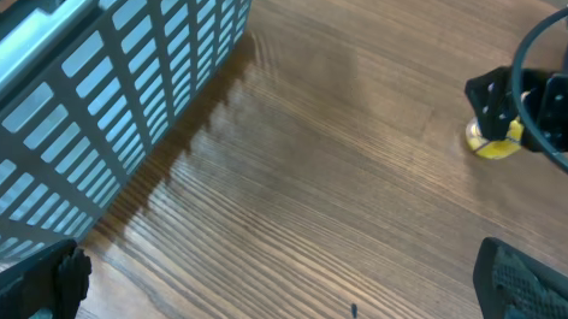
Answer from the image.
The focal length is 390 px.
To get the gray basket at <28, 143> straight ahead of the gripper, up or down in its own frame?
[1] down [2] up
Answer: [1] down
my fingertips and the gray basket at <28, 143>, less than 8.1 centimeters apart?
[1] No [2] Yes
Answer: [1] No
